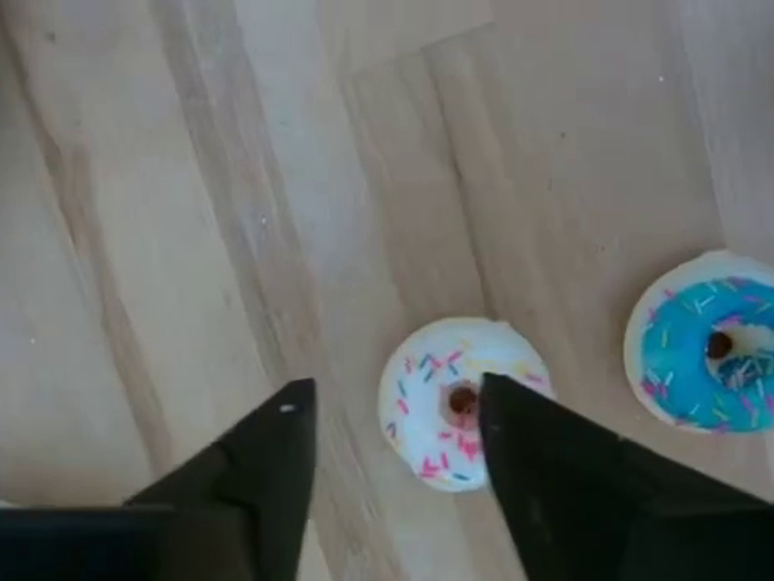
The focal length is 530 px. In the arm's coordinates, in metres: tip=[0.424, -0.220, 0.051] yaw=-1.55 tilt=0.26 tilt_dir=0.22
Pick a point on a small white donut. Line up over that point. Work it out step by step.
Small white donut: pixel (458, 349)
Where the gripper would land: (387, 342)
Gap right in the image ~ 0.019 m
Gap up in the image ~ 0.001 m
Image right, in the arm's axes = (cos(yaw), sin(yaw)) = (cos(-1.55), sin(-1.55)) = (0.021, -1.000)
Image up, in the arm's axes = (-sin(yaw), cos(yaw)) = (1.000, 0.021)
Move = gap right * image right + gap up * image up = 0.019 * (0.021, -1.000) + 0.001 * (1.000, 0.021) = (0.001, -0.019) m
Target = tip + move = (0.424, -0.220) + (0.001, -0.019) = (0.425, -0.239) m
Distance to move = sqrt(0.001**2 + (-0.019)**2) = 0.019 m
Lined up before moving (within 0.02 m)? 0.019 < 0.02, so yes
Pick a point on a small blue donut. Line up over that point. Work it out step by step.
Small blue donut: pixel (735, 391)
Where the gripper would land: (387, 342)
Gap right in the image ~ 0.091 m
Gap up in the image ~ -0.009 m
Image right, in the arm's axes = (cos(yaw), sin(yaw)) = (cos(-1.55), sin(-1.55)) = (0.021, -1.000)
Image up, in the arm's axes = (-sin(yaw), cos(yaw)) = (1.000, 0.021)
Move = gap right * image right + gap up * image up = 0.091 * (0.021, -1.000) + (-0.009) * (1.000, 0.021) = (-0.007, -0.091) m
Target = tip + move = (0.424, -0.220) + (-0.007, -0.091) = (0.417, -0.311) m
Distance to move = sqrt((-0.007)**2 + (-0.091)**2) = 0.091 m
Lined up before moving (within 0.02 m)? 0.091 >= 0.02, so no
